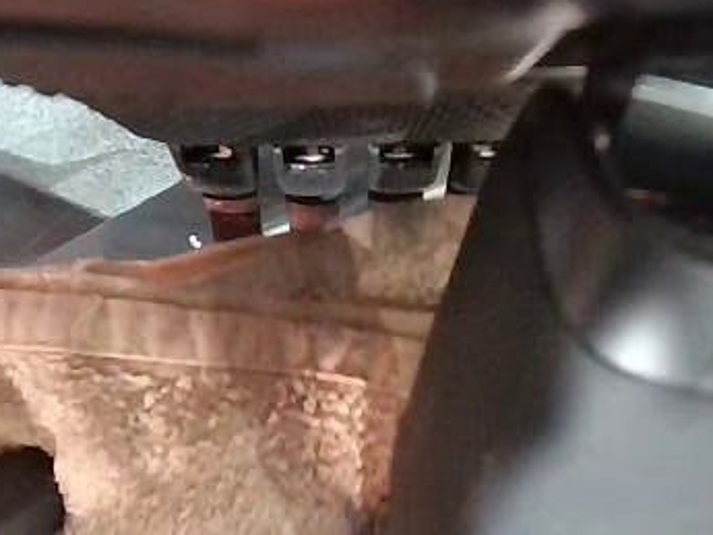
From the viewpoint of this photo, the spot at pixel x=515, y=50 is 59 mm away.
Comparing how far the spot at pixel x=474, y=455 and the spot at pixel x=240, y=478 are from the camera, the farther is the spot at pixel x=240, y=478.
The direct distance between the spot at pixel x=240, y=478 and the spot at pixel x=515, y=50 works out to 85 mm.
